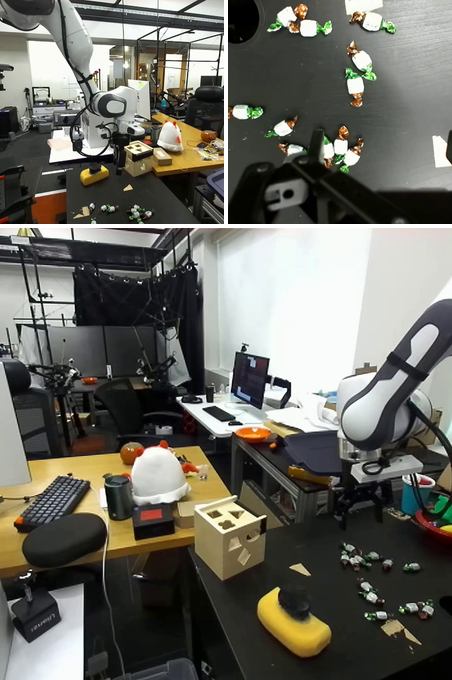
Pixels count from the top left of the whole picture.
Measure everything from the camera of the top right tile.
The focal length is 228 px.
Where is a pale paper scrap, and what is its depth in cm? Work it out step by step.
Pixel: (440, 152)
Edge pixels: (439, 135), (443, 167)
Apparent span = √((443 - 439)² + (167 - 135)²) = 32 px
Actual span ≈ 4.9 cm
Depth = focal length × actual span / apparent span = 228 × 4.9 / 32 = 34.9 cm
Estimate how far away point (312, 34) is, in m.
0.313
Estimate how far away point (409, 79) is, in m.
0.321
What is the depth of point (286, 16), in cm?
30.5
